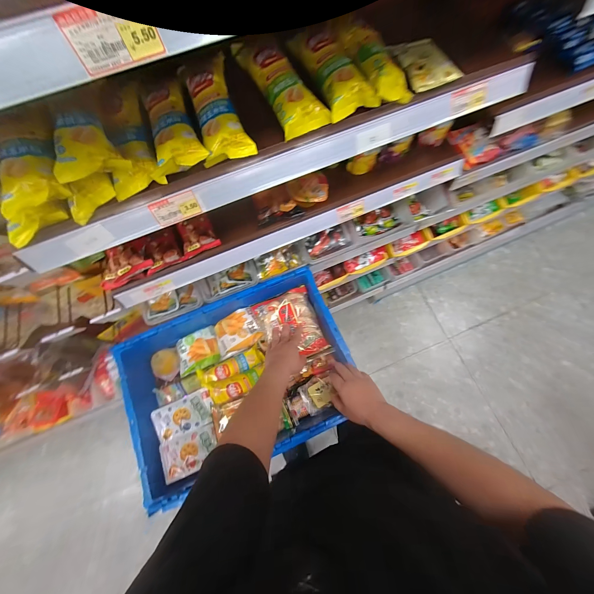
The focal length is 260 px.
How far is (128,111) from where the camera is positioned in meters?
0.384

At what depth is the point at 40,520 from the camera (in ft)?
4.108

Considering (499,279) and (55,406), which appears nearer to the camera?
(55,406)

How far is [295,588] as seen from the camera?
0.211 metres

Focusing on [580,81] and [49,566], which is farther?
[49,566]

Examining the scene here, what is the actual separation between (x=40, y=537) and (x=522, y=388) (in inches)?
97.39

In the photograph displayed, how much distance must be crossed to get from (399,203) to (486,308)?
1.037 metres

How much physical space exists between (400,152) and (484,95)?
0.188 m

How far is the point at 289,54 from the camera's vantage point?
1.498 ft

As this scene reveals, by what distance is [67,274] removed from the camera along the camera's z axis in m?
0.676

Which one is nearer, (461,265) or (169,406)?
(169,406)

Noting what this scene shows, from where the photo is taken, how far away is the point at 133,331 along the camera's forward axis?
3.339ft

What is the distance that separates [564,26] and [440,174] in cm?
36.8

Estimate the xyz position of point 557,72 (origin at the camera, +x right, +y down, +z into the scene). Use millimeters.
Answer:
(558, -482, 548)

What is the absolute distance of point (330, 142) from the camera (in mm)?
432

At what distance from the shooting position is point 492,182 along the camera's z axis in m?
0.824

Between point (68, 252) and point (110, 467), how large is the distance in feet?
4.384

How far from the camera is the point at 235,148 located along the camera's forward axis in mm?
380

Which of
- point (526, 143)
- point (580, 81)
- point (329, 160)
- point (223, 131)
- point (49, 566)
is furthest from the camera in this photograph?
point (49, 566)

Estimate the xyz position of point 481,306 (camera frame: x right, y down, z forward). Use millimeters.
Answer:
(1025, 51, 1414)

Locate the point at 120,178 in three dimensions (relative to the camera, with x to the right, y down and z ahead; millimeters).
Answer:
(-254, -171, 368)

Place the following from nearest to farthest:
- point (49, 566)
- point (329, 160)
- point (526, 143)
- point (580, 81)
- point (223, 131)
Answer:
point (223, 131) → point (329, 160) → point (580, 81) → point (526, 143) → point (49, 566)

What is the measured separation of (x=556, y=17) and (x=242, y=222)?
0.815m
